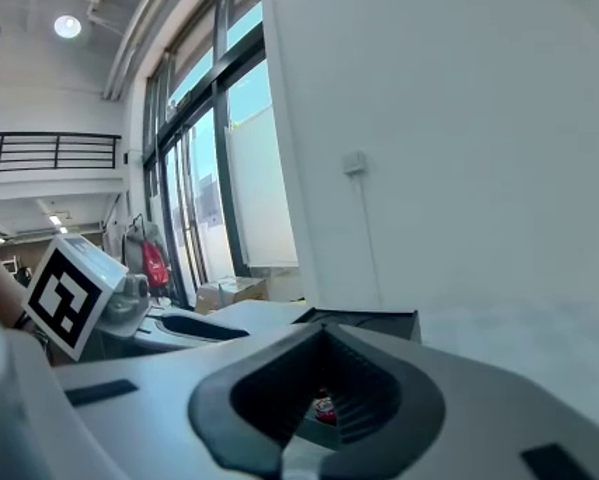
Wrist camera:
Seen from the camera, pixel (305,226) lies at a depth of 96.8 centimeters.
Between pixel (462,264) and pixel (163,150), the one that comes first in depth is pixel (462,264).
The distance of pixel (240,159) from pixel (305,226) is about 107.8 centimeters.
The depth at pixel (201,233) is 222.4 centimeters.
The actual distance between pixel (163,150) and pixel (375,164) is close to 311.7 centimeters.
Of pixel (240,159) and pixel (449,142), the one in front from the camera's view is pixel (449,142).
